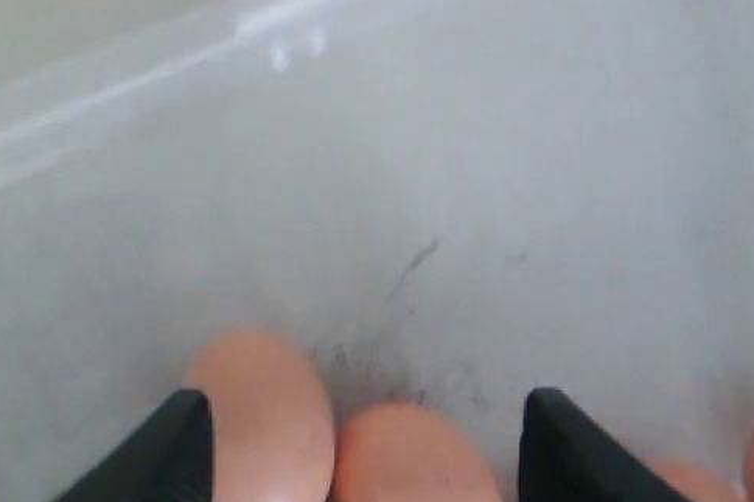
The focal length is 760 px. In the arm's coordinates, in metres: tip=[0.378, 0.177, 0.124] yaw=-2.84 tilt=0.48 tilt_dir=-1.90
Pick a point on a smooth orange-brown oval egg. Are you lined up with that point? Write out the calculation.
Smooth orange-brown oval egg: pixel (275, 432)
Where the gripper would land: (275, 369)
Offset right in the image ≈ 0.000 m
Offset up in the image ≈ -0.016 m
Image right, in the arm's axes = (cos(yaw), sin(yaw)) = (cos(-2.84), sin(-2.84)) = (-0.955, -0.297)
Image up, in the arm's axes = (-sin(yaw), cos(yaw)) = (0.297, -0.955)
Move = offset right × image right + offset up × image up = 0.000 × (-0.955, -0.297) + (-0.016) × (0.297, -0.955) = (-0.005, 0.015) m
New position = tip + move = (0.378, 0.177) + (-0.005, 0.015) = (0.373, 0.192) m
Distance to move = √((-0.005)² + 0.015²) = 0.016 m
Lined up (within 0.02 m)? 0.016 < 0.02, so yes
